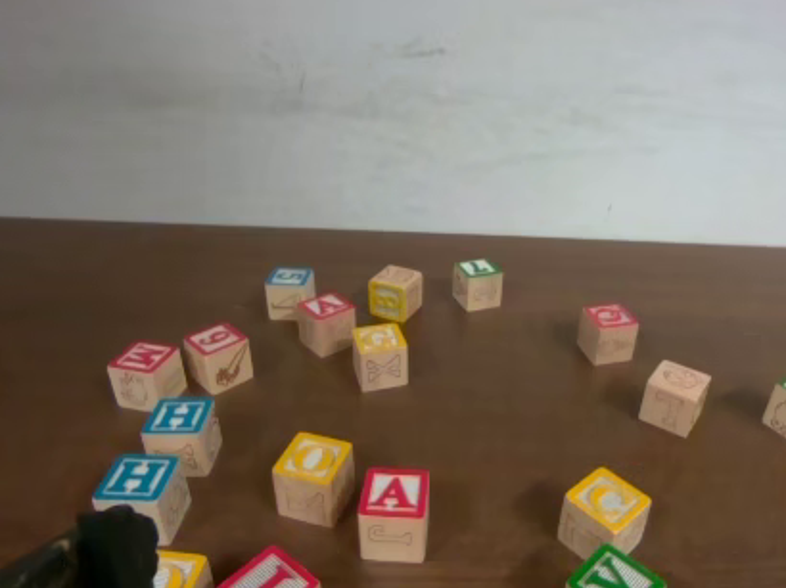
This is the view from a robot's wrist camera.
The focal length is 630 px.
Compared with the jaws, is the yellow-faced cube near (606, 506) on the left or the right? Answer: right
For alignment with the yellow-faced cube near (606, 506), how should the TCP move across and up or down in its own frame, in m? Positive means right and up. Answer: [0.068, -0.132]
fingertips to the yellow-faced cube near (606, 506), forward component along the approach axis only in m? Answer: 0.148
